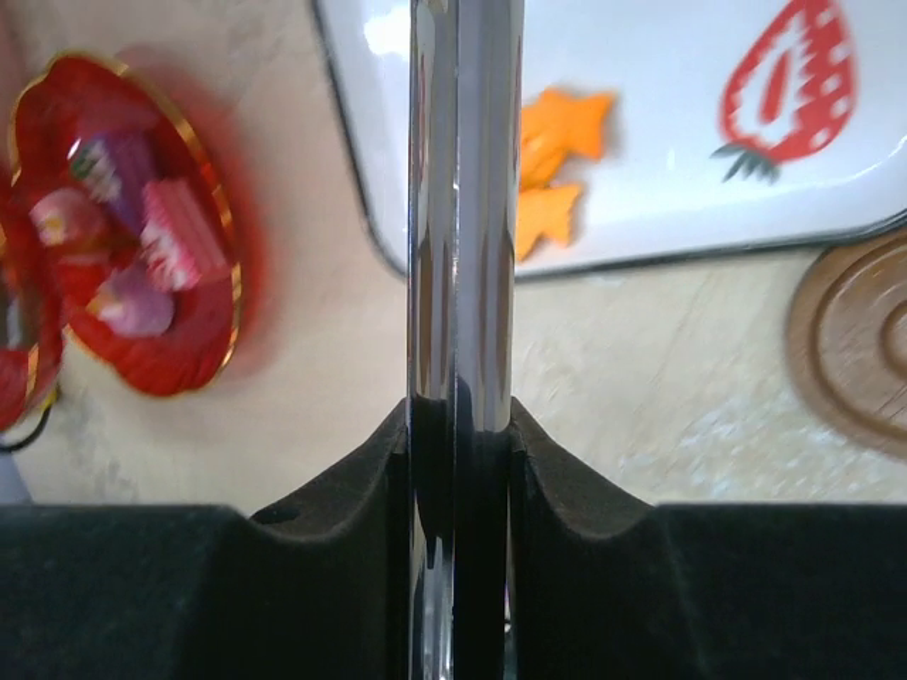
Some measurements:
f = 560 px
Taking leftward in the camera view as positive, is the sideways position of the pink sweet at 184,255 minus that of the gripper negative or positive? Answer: positive
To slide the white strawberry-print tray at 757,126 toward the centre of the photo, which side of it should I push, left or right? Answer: right
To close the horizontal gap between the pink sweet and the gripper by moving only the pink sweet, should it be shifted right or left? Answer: right
